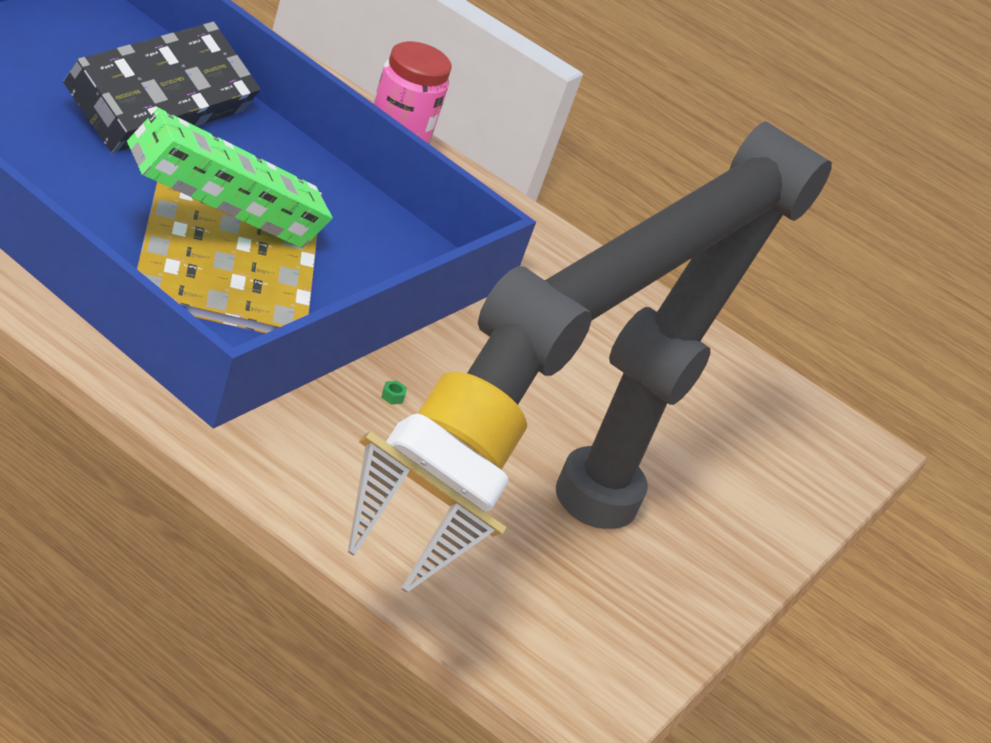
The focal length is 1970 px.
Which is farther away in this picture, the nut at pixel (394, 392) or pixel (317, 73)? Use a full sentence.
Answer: When the nut at pixel (394, 392) and pixel (317, 73) are compared by camera distance, the farther is pixel (317, 73).
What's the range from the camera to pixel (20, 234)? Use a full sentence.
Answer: Pixel (20, 234) sits 1.67 meters from the camera.
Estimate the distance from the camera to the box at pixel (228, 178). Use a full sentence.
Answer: The box at pixel (228, 178) is at a depth of 1.69 meters.
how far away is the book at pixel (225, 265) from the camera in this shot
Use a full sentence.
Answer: The book at pixel (225, 265) appears at a camera distance of 1.74 meters.
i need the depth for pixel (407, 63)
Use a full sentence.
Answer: The range from the camera to pixel (407, 63) is 1.90 meters.
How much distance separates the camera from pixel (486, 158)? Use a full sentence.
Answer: Pixel (486, 158) has a depth from the camera of 3.49 meters.
